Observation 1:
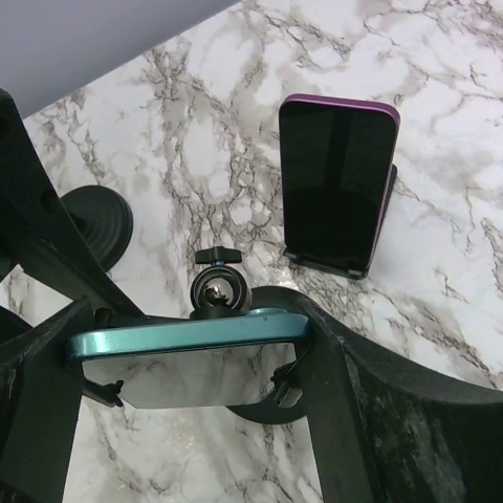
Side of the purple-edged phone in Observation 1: right.
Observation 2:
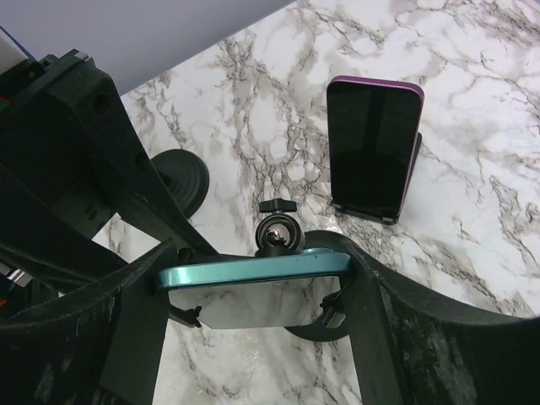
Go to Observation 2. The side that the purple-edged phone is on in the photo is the right.
